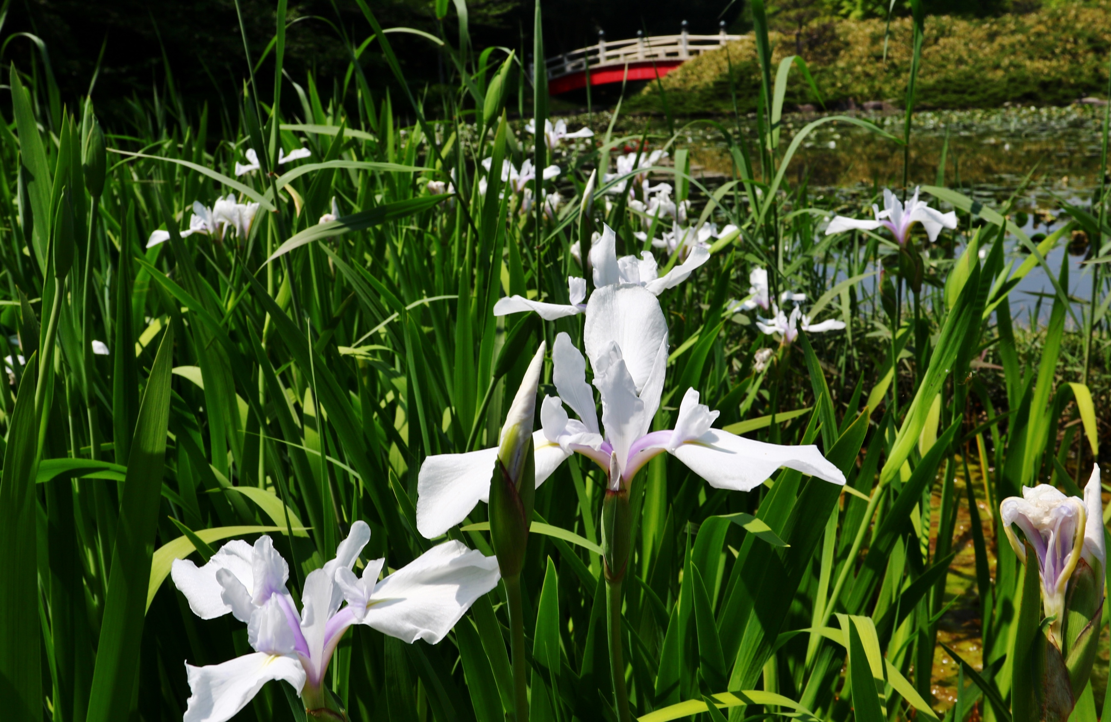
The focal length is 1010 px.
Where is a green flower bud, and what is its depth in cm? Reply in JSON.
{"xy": [515, 476], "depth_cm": 42.6}
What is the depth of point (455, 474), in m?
0.428
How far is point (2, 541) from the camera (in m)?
0.431
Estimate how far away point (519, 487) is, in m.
0.426
